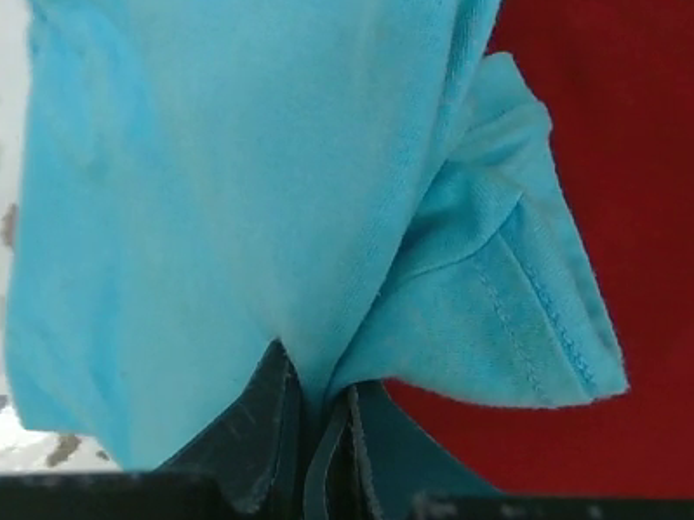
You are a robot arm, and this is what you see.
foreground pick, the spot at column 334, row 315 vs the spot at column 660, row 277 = spot at column 334, row 315
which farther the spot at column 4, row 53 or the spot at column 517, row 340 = spot at column 4, row 53
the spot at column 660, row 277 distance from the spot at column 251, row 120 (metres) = 0.200
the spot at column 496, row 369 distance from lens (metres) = 0.127
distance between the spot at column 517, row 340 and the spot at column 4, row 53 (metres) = 0.237
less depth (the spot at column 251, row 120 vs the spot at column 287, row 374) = spot at column 287, row 374
